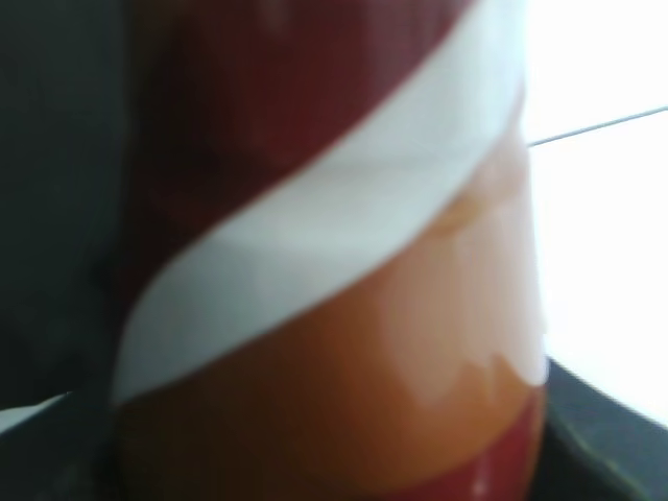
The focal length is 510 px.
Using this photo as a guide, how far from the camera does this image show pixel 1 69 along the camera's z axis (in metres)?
0.228

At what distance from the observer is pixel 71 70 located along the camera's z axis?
253 mm

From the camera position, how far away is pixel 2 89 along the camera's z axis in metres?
0.227
